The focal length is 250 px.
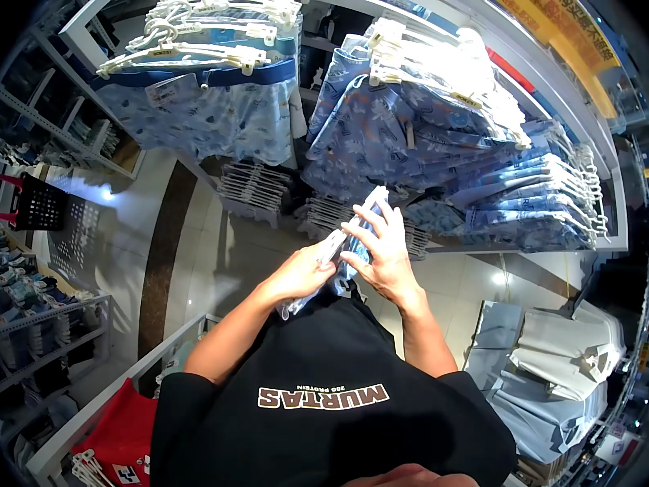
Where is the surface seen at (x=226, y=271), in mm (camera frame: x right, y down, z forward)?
(-608, 166, 1459)

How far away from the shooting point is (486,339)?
1901 millimetres

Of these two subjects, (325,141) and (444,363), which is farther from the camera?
(325,141)

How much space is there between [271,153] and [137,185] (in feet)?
5.49

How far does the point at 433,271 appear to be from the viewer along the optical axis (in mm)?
1981

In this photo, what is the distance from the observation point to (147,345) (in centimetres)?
131.2

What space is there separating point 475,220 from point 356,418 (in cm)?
50.9

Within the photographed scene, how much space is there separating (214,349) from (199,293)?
51.70 inches

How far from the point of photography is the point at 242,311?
0.35 metres

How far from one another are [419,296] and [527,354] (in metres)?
1.61

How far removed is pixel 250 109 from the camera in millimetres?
338

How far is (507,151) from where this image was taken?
0.32m

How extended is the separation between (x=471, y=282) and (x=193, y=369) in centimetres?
221.6

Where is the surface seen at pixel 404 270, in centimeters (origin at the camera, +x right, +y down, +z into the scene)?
(12.1, 4.0, 36.2)

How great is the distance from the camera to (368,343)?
384 millimetres

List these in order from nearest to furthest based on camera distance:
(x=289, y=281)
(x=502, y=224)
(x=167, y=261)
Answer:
(x=289, y=281)
(x=502, y=224)
(x=167, y=261)

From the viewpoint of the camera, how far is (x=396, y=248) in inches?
14.38

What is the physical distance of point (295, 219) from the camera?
139.9 cm

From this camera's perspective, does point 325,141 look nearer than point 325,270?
No

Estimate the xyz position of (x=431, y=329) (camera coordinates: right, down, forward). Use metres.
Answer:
(0.178, 0.140, 0.367)

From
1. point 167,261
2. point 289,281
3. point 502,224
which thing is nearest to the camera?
point 289,281

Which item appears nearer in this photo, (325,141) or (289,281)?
(289,281)

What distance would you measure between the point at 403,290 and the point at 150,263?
5.672 feet
